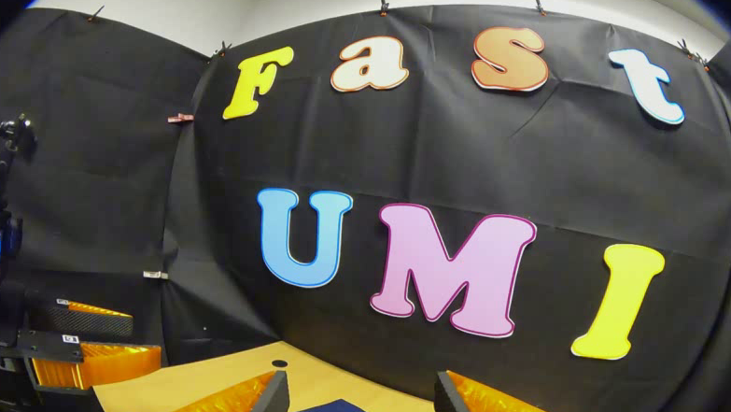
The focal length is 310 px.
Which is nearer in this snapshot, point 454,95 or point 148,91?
point 454,95

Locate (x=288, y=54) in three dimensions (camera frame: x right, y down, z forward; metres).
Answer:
(-0.285, -0.661, 0.976)

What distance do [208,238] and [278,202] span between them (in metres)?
0.38

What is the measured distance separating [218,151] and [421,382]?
110.7 centimetres

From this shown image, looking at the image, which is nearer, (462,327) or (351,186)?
(462,327)

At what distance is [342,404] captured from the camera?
642mm

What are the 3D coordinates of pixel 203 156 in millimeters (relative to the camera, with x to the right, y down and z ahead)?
(-622, -235, 1023)

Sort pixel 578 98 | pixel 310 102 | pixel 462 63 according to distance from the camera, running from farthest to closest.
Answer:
pixel 310 102 → pixel 462 63 → pixel 578 98

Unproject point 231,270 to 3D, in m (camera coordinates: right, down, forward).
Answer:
(-0.496, 0.258, 0.994)

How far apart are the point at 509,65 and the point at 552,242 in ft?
1.71

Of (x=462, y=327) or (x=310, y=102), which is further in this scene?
(x=310, y=102)

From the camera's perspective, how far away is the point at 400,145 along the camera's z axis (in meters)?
0.74

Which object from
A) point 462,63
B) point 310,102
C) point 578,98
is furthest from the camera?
point 310,102

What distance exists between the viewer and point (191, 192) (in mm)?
1003

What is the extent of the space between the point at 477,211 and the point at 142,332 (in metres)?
1.24

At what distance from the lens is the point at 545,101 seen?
1.954 ft

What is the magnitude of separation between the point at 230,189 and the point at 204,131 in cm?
33.0

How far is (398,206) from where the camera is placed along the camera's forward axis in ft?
2.31

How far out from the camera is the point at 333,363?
871 millimetres

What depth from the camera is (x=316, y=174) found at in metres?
0.83

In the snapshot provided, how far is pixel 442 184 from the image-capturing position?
2.197ft

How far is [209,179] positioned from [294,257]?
502 mm

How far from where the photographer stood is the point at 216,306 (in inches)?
37.76
